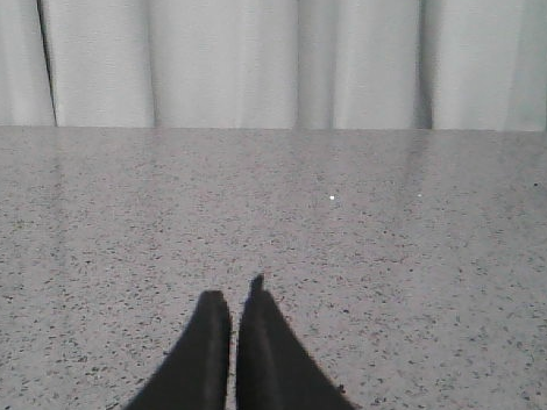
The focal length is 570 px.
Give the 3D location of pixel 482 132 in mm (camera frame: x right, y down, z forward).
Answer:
(229, -80, 648)

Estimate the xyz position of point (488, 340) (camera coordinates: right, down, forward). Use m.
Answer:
(0.104, 0.066, 0.294)

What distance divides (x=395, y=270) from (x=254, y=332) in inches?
10.66

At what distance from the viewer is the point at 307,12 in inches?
23.97

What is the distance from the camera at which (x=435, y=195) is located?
471mm

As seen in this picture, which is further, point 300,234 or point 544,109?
point 544,109

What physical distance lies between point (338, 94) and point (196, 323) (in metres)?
0.560

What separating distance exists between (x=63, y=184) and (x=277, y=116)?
0.844ft

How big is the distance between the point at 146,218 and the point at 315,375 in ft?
1.098

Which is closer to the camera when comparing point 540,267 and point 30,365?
point 30,365

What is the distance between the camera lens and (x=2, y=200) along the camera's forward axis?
0.425m

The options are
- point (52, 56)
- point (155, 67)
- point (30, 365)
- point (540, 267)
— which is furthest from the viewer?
point (155, 67)

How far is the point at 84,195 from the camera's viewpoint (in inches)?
17.32

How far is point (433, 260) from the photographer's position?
36.8 cm

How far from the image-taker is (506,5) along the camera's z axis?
1.968 ft

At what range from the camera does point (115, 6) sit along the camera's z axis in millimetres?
563

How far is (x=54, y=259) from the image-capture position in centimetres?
34.7

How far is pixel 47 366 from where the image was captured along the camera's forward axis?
25.9 centimetres

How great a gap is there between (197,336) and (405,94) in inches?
23.20

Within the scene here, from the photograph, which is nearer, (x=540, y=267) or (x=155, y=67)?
(x=540, y=267)

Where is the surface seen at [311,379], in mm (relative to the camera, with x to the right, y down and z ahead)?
(5, 24, 83)

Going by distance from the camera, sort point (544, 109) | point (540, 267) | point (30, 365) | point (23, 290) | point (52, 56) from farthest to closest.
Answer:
point (544, 109) > point (52, 56) > point (540, 267) > point (23, 290) > point (30, 365)

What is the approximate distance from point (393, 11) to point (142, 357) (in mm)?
464
